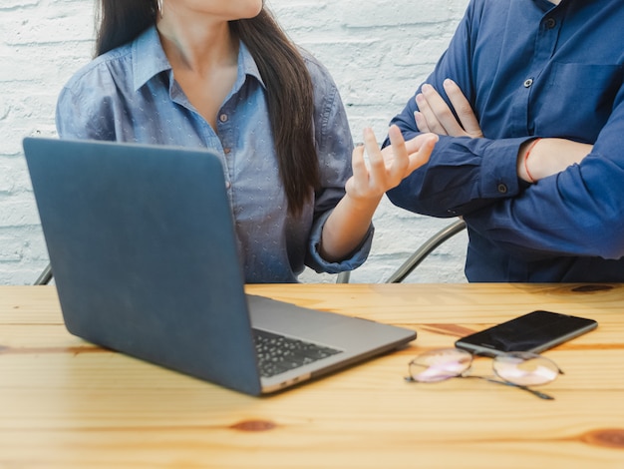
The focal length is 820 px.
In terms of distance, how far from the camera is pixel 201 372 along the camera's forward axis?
2.66 feet

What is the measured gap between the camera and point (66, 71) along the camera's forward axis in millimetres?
2020

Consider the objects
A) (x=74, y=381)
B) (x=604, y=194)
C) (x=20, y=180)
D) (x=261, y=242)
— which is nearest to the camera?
(x=74, y=381)

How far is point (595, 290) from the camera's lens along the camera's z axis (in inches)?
45.8

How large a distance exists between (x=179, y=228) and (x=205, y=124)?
70 centimetres

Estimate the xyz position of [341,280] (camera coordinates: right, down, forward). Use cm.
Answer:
(6, 9, 166)

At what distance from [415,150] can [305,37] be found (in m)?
0.90

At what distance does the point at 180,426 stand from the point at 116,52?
0.92 metres

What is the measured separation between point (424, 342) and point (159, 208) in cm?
36

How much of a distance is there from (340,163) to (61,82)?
2.87ft

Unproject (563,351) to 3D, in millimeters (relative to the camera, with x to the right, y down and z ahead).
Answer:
(276, 129, 900)

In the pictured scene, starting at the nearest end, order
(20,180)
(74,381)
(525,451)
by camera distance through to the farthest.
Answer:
(525,451), (74,381), (20,180)

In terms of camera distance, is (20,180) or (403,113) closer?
(403,113)

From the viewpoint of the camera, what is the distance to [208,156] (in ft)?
2.25

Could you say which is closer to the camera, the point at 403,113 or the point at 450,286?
the point at 450,286

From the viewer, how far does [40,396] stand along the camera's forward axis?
807 mm

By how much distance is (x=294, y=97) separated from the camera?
1459 millimetres

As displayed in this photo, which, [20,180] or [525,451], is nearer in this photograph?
[525,451]

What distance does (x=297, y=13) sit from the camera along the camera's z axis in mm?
1983

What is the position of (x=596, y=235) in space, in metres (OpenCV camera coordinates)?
(0.40, 0.00, 1.14)

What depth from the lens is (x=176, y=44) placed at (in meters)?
1.48

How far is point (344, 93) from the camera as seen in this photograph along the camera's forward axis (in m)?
2.01

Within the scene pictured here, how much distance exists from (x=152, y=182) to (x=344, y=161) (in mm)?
811
